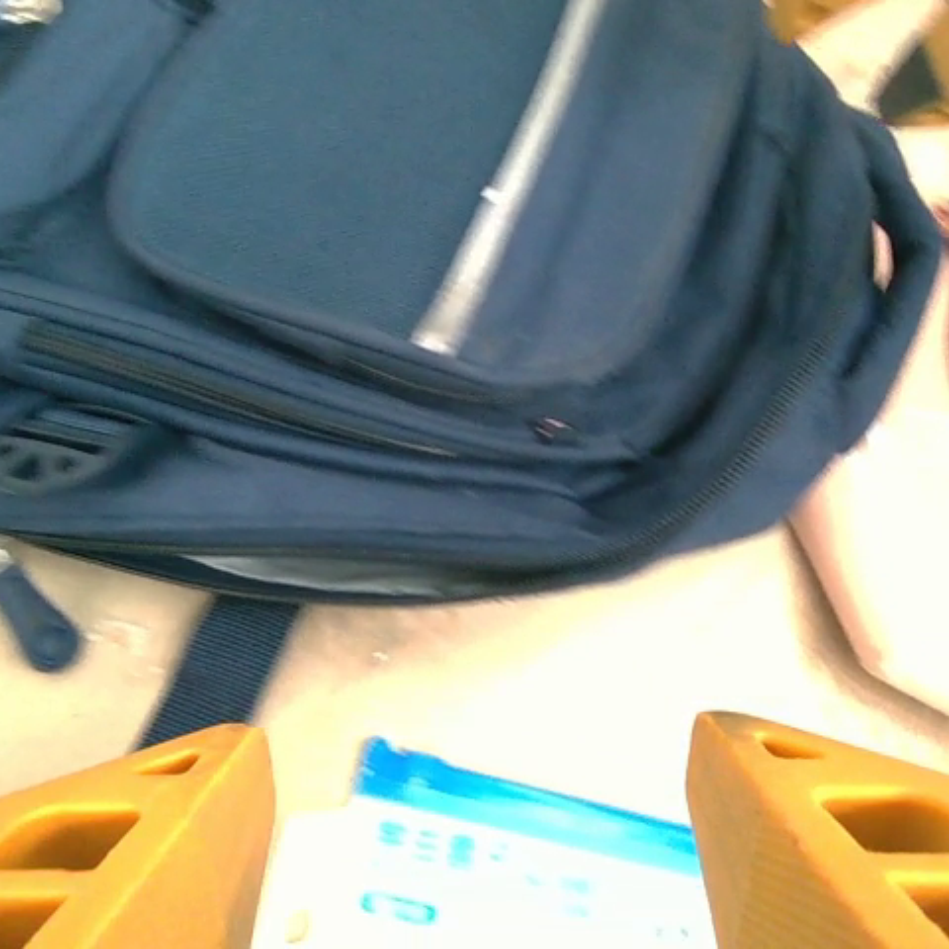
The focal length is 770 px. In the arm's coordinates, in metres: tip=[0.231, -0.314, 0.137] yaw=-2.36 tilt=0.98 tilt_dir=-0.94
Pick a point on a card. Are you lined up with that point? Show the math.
Card: at (495, 861)
Where the gripper would land if lowered straight down: (372, 825)
Gap right in the image: about 0.031 m
Gap up in the image: about -0.008 m
Image right, in the arm's axes = (cos(yaw), sin(yaw)) = (cos(-2.36), sin(-2.36)) = (-0.710, -0.704)
Image up, in the arm's axes = (-sin(yaw), cos(yaw)) = (0.704, -0.710)
Move = gap right * image right + gap up * image up = 0.031 * (-0.710, -0.704) + (-0.008) * (0.704, -0.710) = (-0.028, -0.016) m
Target = tip + move = (0.231, -0.314) + (-0.028, -0.016) = (0.203, -0.330) m
Distance to move = sqrt((-0.028)^2 + (-0.016)^2) = 0.032 m
Lined up (within 0.02 m)? 0.032 >= 0.02, so no
